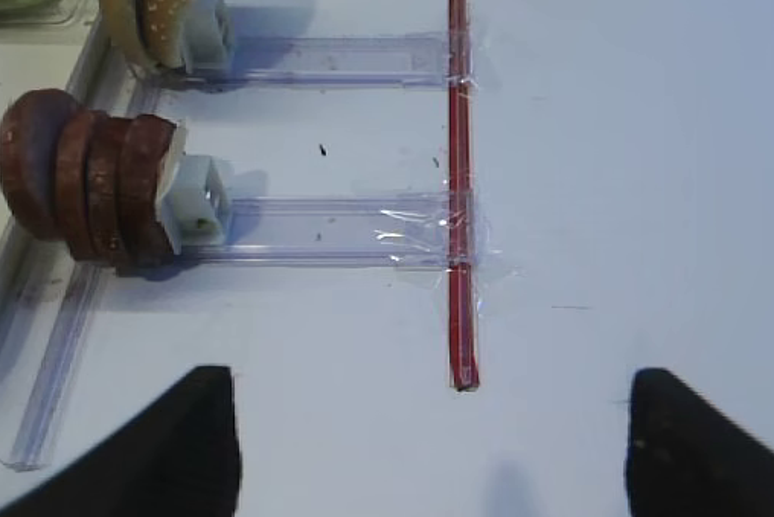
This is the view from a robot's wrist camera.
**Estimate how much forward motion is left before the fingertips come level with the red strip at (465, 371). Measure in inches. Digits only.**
6.4

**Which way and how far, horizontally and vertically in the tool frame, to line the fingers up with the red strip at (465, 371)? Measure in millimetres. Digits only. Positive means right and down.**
[+14, +96]

